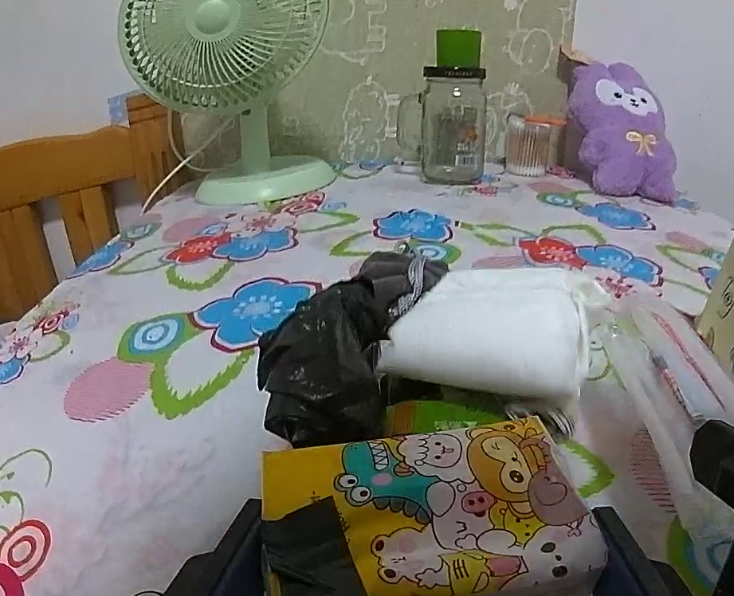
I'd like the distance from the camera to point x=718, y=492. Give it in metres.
About 0.092m
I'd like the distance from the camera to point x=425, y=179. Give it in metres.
About 0.570m
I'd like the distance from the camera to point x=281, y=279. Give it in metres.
About 0.346m
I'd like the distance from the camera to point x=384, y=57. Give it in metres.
About 0.629m
